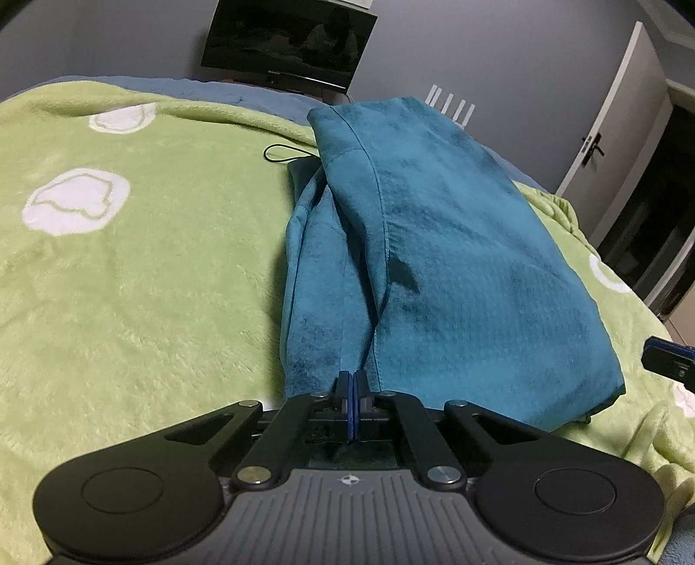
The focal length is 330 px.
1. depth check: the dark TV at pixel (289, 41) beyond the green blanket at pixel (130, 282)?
Yes
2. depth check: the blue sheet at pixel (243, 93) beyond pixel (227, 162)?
Yes
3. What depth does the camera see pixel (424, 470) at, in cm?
~6.2 centimetres
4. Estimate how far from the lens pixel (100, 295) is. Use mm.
~171 millimetres
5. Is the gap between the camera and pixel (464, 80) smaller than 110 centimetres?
No
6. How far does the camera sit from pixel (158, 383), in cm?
~15.4 centimetres
